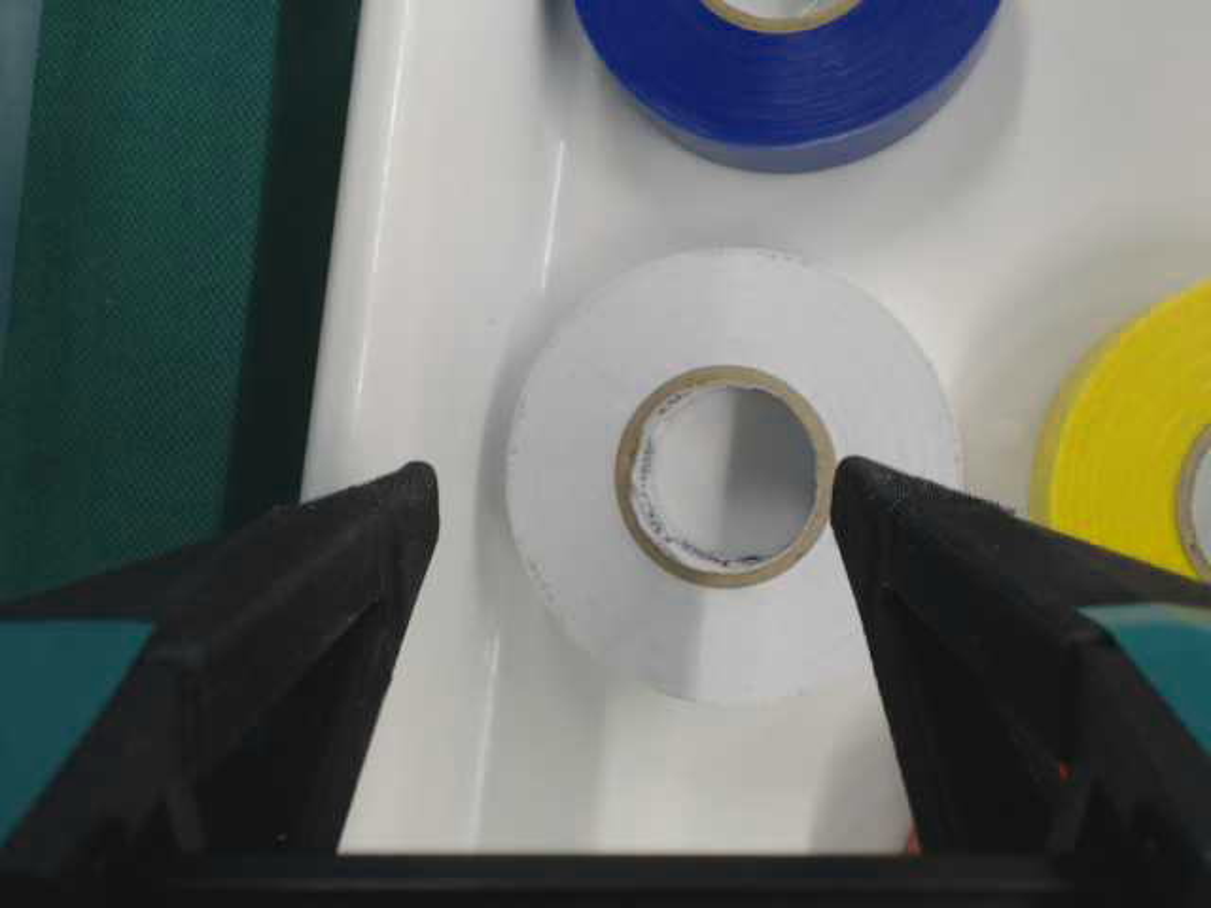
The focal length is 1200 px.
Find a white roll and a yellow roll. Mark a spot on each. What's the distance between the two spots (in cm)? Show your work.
White roll: at (701, 610), depth ≈ 20.1 cm
Yellow roll: at (1128, 417), depth ≈ 18.6 cm
Difference in the image plane ≈ 7.2 cm
Depth difference = 20.1 - 18.6 = 1.5 cm
Distance = √(difference in the image plane² + depth difference²) = √(7.2² + 1.5²) = 7.4 cm
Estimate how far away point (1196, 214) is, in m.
0.201
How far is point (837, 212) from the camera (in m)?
0.213
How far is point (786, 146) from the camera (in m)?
0.199
